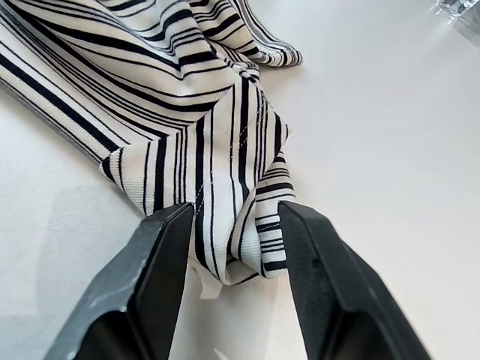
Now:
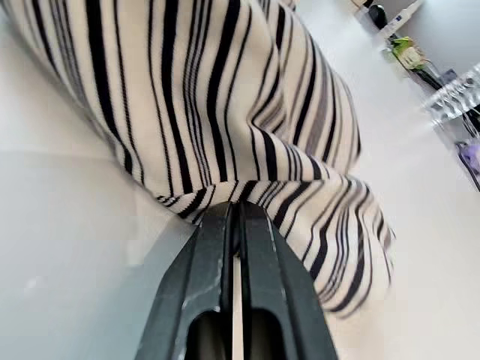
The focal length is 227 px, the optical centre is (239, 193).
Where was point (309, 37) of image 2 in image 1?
out of view
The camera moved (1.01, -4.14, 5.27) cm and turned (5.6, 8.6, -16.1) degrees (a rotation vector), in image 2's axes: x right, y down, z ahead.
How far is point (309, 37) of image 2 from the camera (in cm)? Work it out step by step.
Match in image 1: out of view, so can't triangulate
Estimated depth ≈ 10.7 cm
